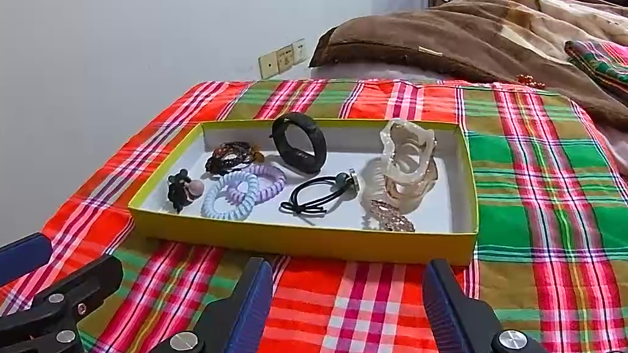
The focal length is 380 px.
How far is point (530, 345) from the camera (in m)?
0.073
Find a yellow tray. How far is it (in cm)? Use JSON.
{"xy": [447, 222], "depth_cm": 29.0}
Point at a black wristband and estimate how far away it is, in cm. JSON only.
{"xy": [298, 159], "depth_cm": 36.0}
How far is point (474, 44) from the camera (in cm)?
62.5
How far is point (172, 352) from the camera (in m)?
0.073
